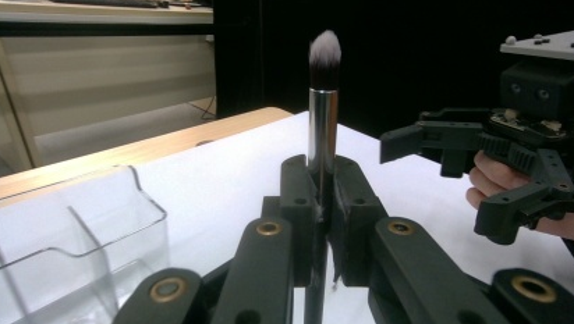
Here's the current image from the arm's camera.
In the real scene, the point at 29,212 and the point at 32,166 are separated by 140.3 centimeters, point to point.
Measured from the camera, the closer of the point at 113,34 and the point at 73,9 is the point at 113,34.
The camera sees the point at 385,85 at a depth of 108.9 centimeters.
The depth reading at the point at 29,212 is 19.3 centimeters.
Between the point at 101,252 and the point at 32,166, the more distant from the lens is the point at 32,166.
